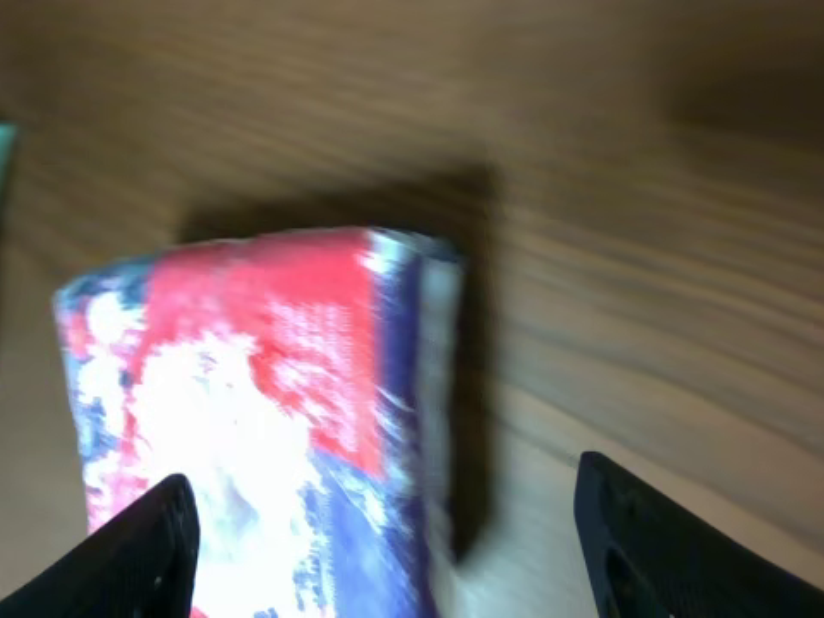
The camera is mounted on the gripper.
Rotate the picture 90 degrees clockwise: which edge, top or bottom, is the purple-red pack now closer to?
Top.
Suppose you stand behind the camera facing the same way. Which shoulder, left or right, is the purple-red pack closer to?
Left.
